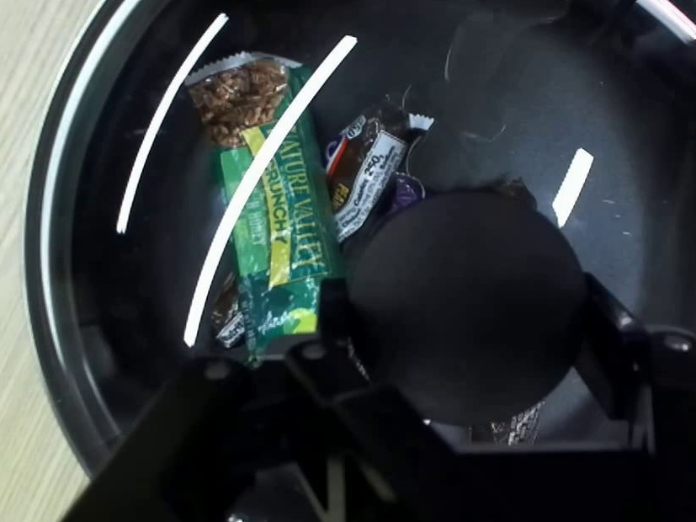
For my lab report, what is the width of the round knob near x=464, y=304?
Approximately 5.4 cm.
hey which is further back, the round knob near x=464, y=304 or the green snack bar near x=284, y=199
That would be the green snack bar.
